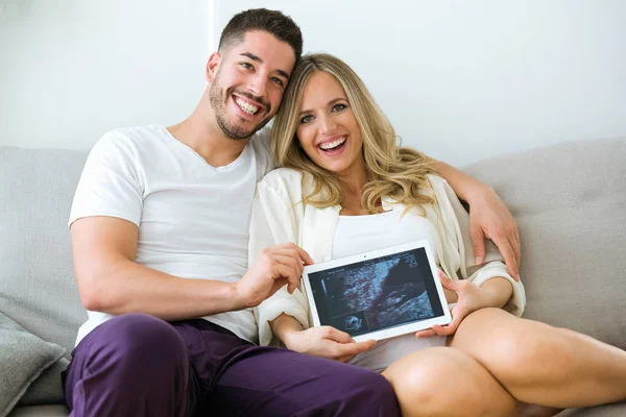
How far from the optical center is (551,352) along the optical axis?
1230 millimetres

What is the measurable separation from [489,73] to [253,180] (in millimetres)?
990

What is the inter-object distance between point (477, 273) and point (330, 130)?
49 centimetres

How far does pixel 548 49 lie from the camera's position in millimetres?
2369

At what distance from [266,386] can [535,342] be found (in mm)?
476

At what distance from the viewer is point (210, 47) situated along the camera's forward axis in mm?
2172

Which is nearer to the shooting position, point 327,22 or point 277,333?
point 277,333

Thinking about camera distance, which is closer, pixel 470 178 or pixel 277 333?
pixel 277 333

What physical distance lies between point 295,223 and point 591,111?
48.4 inches

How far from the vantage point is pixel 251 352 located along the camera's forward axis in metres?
1.41

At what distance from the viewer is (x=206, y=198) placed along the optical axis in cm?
167

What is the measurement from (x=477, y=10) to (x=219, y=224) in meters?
1.21

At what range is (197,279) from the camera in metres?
1.47

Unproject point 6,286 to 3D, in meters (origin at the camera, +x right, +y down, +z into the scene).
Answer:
(-0.67, 0.17, 1.59)

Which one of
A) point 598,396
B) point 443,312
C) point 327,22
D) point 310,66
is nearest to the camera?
point 598,396

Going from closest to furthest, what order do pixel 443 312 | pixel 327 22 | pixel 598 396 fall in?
1. pixel 598 396
2. pixel 443 312
3. pixel 327 22

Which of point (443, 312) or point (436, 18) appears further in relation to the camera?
point (436, 18)

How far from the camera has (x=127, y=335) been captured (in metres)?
1.10

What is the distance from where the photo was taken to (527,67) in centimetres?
236

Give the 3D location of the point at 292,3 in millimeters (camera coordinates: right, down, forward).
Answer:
(-62, -625, 2227)

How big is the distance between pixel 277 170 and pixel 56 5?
835mm

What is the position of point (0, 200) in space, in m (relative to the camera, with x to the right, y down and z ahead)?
(-0.72, -0.02, 1.68)

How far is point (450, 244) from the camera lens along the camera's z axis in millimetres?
1724
